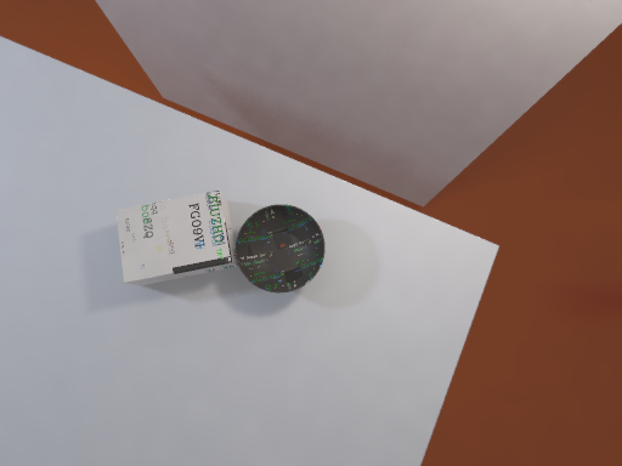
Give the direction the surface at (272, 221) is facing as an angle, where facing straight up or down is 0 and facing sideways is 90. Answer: 45 degrees.
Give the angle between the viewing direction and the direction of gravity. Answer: 11 degrees.
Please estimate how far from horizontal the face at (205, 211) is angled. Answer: 0 degrees.
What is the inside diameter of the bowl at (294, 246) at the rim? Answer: 0.122 meters.
